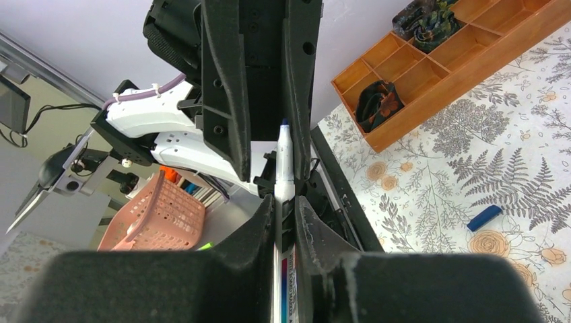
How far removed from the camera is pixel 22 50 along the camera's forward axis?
57.9 cm

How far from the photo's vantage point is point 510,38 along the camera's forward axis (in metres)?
0.432

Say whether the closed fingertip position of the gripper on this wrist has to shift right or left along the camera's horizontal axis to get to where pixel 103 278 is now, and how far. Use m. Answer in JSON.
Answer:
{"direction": "left", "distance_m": 0.020}

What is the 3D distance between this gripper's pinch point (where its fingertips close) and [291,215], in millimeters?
18

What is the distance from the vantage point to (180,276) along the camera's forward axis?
0.032 meters

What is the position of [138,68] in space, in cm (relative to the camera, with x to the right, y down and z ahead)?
(-33.6, -21.7, 64.8)

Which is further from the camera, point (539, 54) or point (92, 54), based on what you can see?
point (92, 54)

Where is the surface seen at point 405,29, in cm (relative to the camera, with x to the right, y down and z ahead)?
(24.3, -28.1, 60.1)

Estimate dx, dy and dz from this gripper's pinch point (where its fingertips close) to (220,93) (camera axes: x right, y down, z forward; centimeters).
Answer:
(-4.1, -6.2, 3.1)

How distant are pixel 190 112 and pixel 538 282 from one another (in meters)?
0.413

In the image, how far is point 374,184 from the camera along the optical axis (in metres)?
0.503

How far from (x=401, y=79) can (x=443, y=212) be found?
268mm

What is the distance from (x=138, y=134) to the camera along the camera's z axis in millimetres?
451

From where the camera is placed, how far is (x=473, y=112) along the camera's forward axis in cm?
45.1

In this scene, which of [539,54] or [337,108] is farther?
[337,108]

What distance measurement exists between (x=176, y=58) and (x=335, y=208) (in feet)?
1.230

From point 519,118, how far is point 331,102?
0.431 metres

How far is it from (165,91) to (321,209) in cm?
32.0

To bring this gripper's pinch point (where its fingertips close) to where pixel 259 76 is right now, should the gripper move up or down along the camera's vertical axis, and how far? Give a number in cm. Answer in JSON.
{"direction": "up", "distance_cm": 7.6}

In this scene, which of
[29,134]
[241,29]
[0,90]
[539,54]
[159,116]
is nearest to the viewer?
[241,29]

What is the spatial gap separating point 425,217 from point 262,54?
33.9cm

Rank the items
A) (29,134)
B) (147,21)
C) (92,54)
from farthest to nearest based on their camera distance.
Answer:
(29,134) > (92,54) > (147,21)

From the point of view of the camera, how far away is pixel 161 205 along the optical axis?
752 millimetres

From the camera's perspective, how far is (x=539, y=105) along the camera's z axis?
1.279 feet

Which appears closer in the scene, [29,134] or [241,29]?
[241,29]

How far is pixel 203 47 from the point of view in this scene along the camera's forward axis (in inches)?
6.85

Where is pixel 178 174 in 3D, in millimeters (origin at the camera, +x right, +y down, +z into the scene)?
(-385, 34, 1022)
